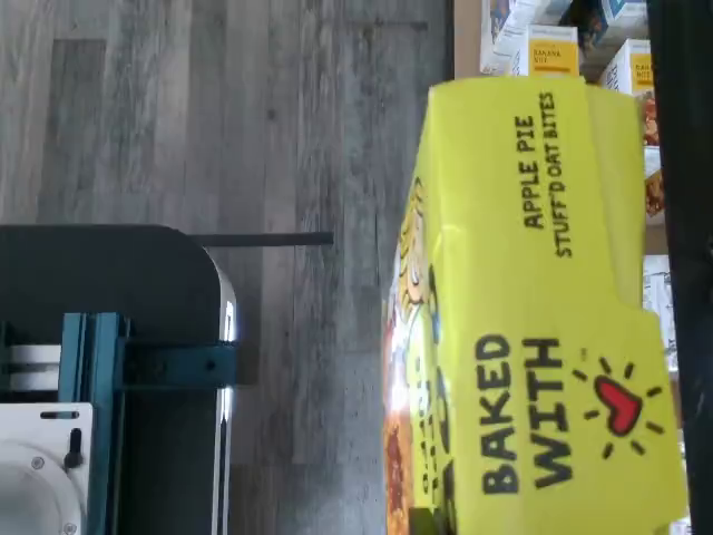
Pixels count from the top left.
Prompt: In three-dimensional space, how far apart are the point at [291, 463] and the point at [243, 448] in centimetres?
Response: About 6.8 cm.

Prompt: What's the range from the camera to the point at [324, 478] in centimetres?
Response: About 91.5 cm.

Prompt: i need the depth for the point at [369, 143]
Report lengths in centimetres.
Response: About 102.1 cm.

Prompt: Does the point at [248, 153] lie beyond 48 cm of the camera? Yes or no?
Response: Yes.

